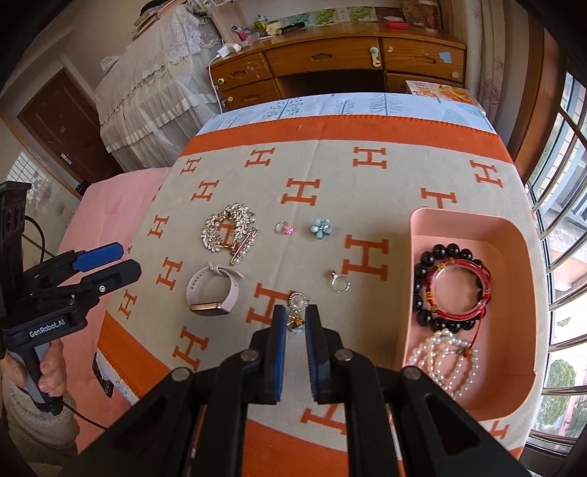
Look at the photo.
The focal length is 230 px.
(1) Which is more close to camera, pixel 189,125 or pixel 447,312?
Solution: Pixel 447,312 is in front.
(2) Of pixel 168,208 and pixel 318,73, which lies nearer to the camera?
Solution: Pixel 168,208 is in front.
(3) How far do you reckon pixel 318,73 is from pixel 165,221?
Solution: They're about 89.7 cm apart.
